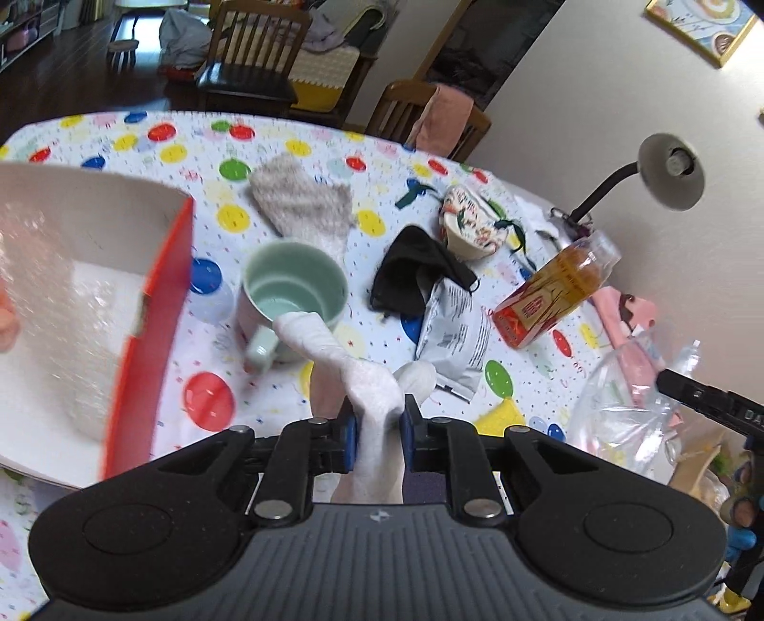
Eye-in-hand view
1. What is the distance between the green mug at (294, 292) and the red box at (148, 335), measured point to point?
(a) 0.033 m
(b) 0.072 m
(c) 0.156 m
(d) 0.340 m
(c)
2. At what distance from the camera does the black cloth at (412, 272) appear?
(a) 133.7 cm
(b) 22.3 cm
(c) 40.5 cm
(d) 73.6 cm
(c)
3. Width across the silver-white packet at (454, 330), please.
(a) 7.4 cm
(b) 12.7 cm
(a)
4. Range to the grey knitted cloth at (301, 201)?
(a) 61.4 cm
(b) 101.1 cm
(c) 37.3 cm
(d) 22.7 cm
(c)
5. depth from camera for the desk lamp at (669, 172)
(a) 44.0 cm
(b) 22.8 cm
(a)
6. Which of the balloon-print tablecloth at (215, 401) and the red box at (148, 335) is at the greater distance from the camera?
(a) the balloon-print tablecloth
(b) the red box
(a)
